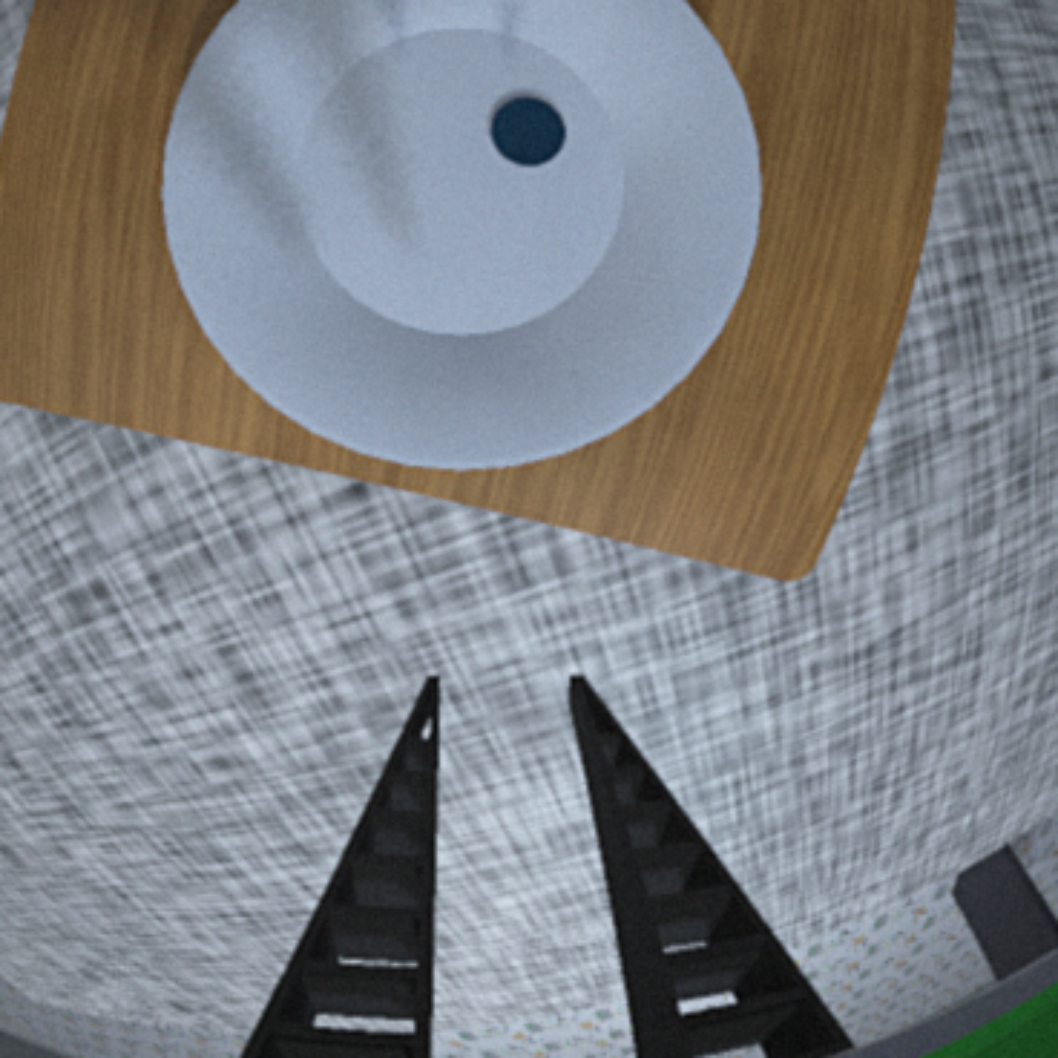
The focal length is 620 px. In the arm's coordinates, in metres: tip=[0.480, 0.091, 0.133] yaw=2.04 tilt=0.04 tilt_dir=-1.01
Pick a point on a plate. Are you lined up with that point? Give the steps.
Plate: at (415, 214)
Spot straight below the gripper: (494, 518)
Gap right in the picture ≈ -0.022 m
Gap up in the picture ≈ 0.087 m
Picture right, in the arm's axes = (cos(yaw), sin(yaw)) = (cos(2.04), sin(2.04)) = (-0.452, 0.892)
Picture up, in the arm's axes = (-sin(yaw), cos(yaw)) = (-0.892, -0.452)
Move = gap right · picture right + gap up · picture up = -0.022 · (-0.452, 0.892) + 0.087 · (-0.892, -0.452) = (-0.068, -0.059) m
Target = tip + move = (0.480, 0.091) + (-0.068, -0.059) = (0.412, 0.032) m
Distance to move = √((-0.068)² + (-0.059)²) = 0.090 m
Lined up (within 0.02 m)? 0.090 ≥ 0.02, so no
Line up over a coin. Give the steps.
Coin: at (527, 130)
Spot straight below the gripper: (494, 518)
Gap right in the picture ≈ 0.007 m
Gap up in the picture ≈ 0.110 m
Picture right, in the arm's axes = (cos(yaw), sin(yaw)) = (cos(2.04), sin(2.04)) = (-0.452, 0.892)
Picture up, in the arm's axes = (-sin(yaw), cos(yaw)) = (-0.892, -0.452)
Move = gap right · picture right + gap up · picture up = 0.007 · (-0.452, 0.892) + 0.110 · (-0.892, -0.452) = (-0.101, -0.043) m
Target = tip + move = (0.480, 0.091) + (-0.101, -0.043) = (0.379, 0.048) m
Distance to move = √((-0.101)² + (-0.043)²) = 0.110 m
Lined up already (within 0.02 m)? 0.110 ≥ 0.02, so no
